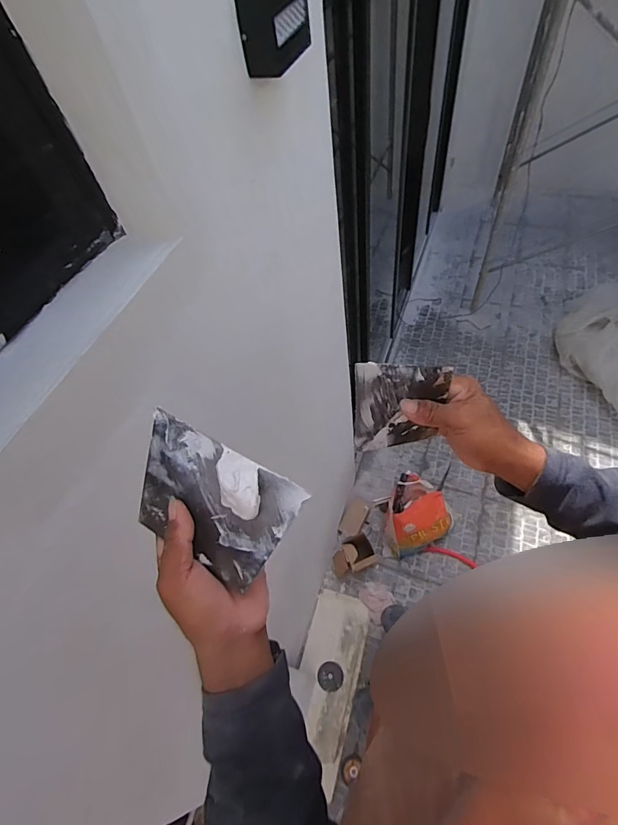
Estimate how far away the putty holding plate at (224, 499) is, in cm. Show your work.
Edges: (152, 417), (299, 512)
Physical size ≈ 13.4 cm
Size in pixels = sqrt((299 - 152)^2 + (512 - 417)^2) = 175 px
Focal length ≈ 410 px
Distance from the camera = focal length * physical size / size in pixels = 410 * 13.4 / 175 = 31.4 cm
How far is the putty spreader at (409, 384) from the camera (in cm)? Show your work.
Edges: (354, 377), (452, 377)
Physical size ≈ 10.4 cm
Size in pixels = 452 - 354 = 98 px
Distance from the camera = focal length * physical size / size in pixels = 410 * 10.4 / 98 = 43.5 cm
